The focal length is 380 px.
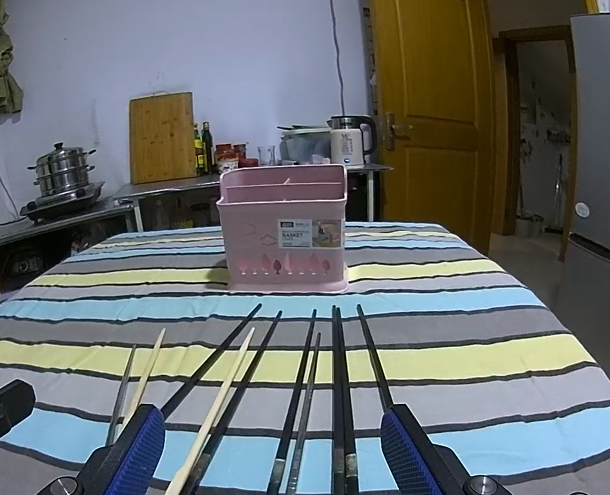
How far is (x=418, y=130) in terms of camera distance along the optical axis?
70.38 inches

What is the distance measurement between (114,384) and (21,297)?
1.083 feet

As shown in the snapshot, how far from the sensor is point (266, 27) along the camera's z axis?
1738mm

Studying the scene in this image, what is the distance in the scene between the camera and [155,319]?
37.9cm

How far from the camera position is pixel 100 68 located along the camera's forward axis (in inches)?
59.47

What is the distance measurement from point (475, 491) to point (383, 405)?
19.0 cm

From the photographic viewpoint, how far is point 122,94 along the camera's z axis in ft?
5.21

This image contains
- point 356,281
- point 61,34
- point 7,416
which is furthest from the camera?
point 61,34

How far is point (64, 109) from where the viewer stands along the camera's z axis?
148.9 cm

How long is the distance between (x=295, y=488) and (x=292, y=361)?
13.0 cm

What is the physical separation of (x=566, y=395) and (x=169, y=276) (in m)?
0.49

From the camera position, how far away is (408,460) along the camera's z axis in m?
0.08

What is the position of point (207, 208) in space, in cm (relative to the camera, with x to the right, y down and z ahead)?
(-46.6, -19.6, 176.4)

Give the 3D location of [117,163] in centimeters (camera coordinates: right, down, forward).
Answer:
(-90.4, -45.2, 166.2)

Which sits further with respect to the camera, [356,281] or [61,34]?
[61,34]

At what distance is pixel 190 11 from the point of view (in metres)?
1.59

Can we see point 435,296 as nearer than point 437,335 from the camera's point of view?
No

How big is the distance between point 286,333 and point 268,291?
0.09 m

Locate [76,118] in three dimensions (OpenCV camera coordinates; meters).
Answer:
(-1.088, -0.695, 1.527)

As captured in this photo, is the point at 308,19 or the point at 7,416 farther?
the point at 308,19

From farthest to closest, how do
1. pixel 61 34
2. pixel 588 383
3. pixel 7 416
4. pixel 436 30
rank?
1. pixel 436 30
2. pixel 61 34
3. pixel 588 383
4. pixel 7 416

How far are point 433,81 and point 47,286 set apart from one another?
190.1 cm

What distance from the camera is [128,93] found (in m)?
1.60
